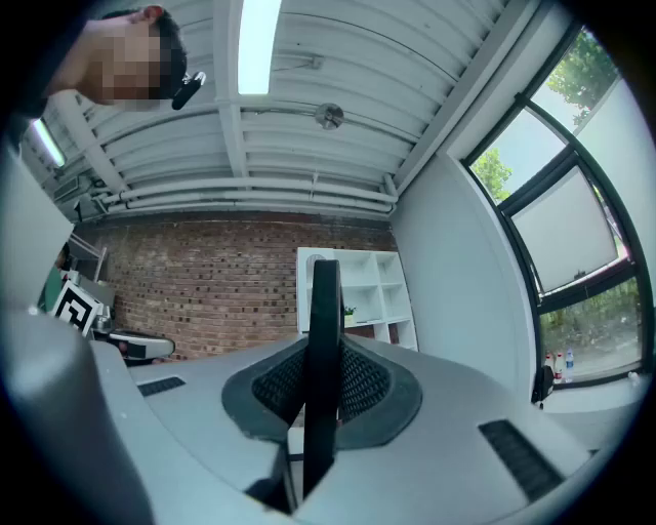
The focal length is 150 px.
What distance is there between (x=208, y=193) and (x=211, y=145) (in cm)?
50.0

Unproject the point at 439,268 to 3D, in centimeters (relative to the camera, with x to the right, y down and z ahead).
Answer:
(108.5, 7.5, 131.8)

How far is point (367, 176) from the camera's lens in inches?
70.43

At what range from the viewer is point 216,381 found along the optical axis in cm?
4.1

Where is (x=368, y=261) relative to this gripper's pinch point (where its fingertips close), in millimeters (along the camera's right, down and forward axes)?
(414, -37, 1409)

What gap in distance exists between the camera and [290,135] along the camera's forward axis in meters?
1.25

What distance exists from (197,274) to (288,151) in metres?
1.55

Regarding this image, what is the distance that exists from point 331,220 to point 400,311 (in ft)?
4.21

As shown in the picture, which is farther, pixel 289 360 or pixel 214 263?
pixel 214 263

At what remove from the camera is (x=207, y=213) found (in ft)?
4.99

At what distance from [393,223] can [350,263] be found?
976 mm

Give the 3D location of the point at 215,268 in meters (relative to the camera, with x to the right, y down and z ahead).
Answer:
(-1.108, 0.077, 1.338)

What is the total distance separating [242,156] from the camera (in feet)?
4.10

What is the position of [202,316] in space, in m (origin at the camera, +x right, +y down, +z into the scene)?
(-1.147, 0.513, 1.145)

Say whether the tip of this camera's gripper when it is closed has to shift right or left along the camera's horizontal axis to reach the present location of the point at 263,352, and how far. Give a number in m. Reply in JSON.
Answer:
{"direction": "left", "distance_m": 0.028}

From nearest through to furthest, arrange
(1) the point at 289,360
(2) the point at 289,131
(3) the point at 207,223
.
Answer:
1. (1) the point at 289,360
2. (2) the point at 289,131
3. (3) the point at 207,223

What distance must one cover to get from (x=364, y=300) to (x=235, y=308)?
48.55 inches

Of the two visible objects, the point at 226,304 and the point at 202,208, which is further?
the point at 202,208

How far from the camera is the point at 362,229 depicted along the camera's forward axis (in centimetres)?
194.3

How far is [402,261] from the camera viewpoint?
184.3cm

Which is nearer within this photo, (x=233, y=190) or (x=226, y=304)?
(x=226, y=304)

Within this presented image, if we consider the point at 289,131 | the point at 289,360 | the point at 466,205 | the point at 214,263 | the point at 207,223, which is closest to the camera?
the point at 289,360

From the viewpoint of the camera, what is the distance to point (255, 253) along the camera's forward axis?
58.89 inches

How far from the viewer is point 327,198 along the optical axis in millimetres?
1600

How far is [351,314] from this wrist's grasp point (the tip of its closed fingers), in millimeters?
1315

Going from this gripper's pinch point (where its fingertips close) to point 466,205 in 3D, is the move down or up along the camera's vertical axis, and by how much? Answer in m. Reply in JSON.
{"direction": "up", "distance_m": 0.526}

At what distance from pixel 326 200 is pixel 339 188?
8.28 inches
